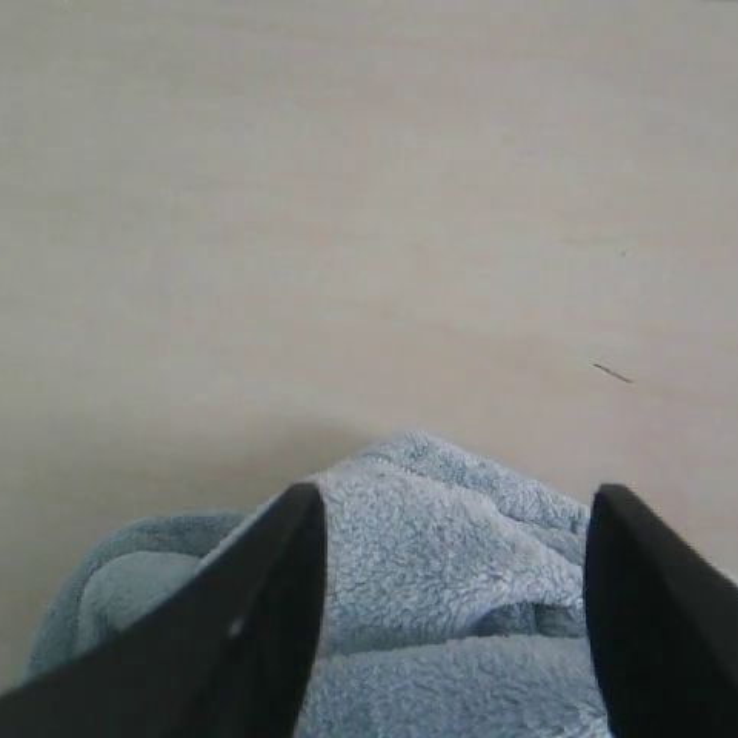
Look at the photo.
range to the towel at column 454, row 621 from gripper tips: 11.8 cm
